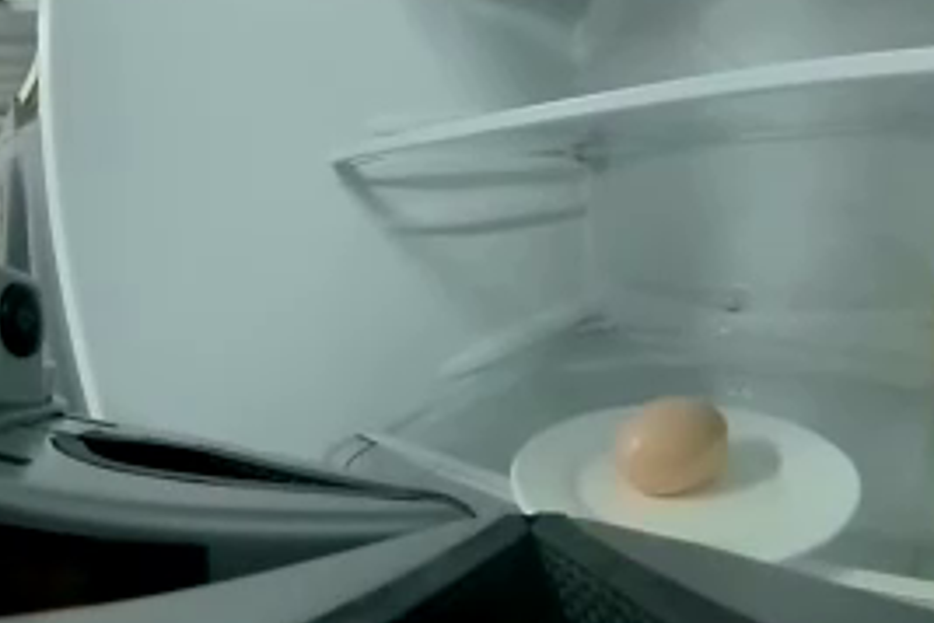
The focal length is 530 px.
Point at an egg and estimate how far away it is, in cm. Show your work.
Location: (676, 442)
Edges: (617, 448), (725, 448)
Apparent size = 725 - 617 = 108 px
Physical size ~ 4.7 cm
Distance from the camera = focal length * physical size / apparent size = 530 * 4.7 / 108 = 23.1 cm
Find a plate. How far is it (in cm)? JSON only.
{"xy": [785, 498], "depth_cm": 20.6}
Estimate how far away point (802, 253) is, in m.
0.405
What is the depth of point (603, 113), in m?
0.188
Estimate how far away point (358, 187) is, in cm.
30.3
